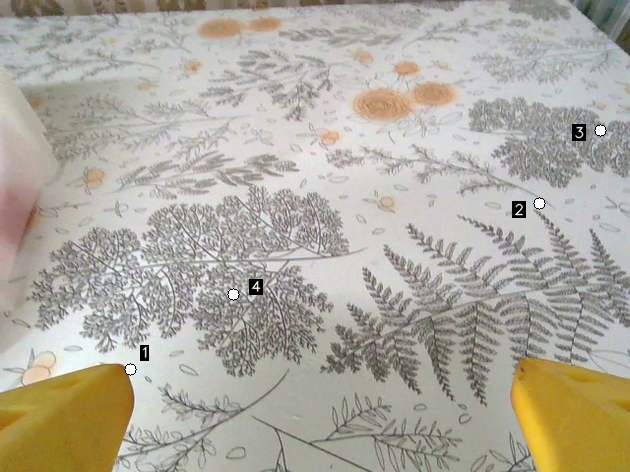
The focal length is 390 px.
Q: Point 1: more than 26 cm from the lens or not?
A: nope
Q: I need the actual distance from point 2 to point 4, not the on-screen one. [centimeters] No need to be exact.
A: About 17 cm, straight-line.
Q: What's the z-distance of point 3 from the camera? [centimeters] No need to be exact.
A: Roughly 25 cm.
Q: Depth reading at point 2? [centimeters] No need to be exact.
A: I'd say 21 cm.
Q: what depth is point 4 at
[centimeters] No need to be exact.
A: Looks like 18 cm.
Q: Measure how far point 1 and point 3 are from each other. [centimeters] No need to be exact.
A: Close to 31 cm.
